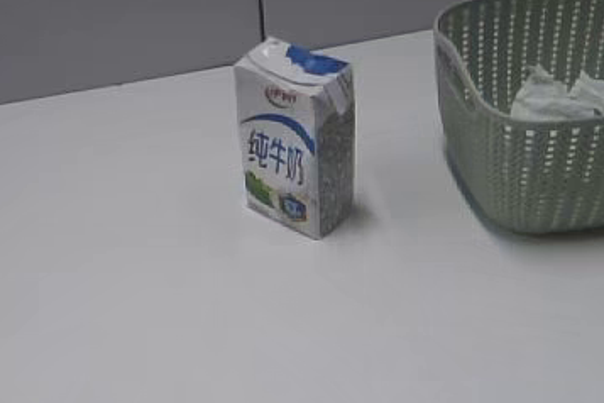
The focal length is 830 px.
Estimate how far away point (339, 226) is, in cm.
54.1
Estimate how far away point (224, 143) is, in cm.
61.8
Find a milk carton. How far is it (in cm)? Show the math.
Location: (296, 141)
Opposite edges: (294, 44), (294, 229)
Apparent span = 229 - 44 = 185 px
Physical span: about 11.5 cm
Depth = focal length * physical span / apparent span = 830 * 11.5 / 185 = 51.6 cm
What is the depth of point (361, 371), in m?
0.451
